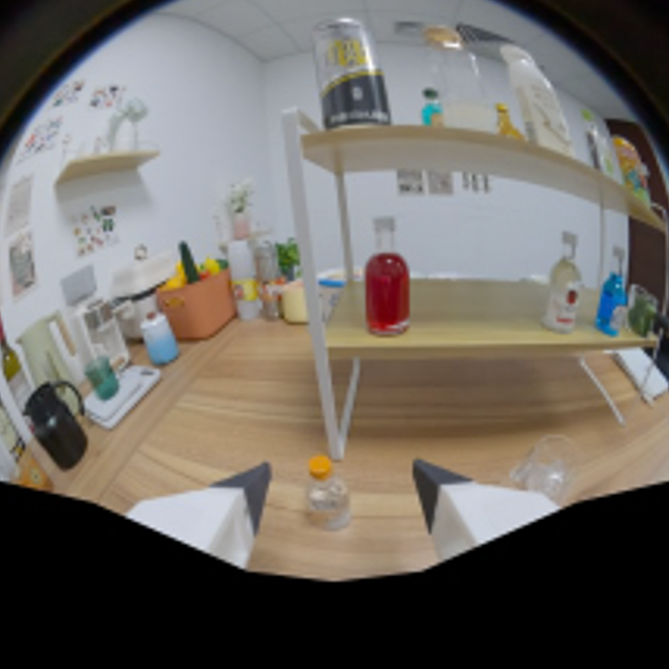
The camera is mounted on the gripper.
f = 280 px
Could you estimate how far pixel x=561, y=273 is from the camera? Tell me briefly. Estimated at 18.1 centimeters.
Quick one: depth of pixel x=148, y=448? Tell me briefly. About 32.0 centimeters.
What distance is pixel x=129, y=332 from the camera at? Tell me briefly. Pixel x=129, y=332 sits about 67.2 centimeters away.
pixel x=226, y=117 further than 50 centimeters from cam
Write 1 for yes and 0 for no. 1
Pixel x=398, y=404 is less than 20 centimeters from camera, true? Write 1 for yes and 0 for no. 0
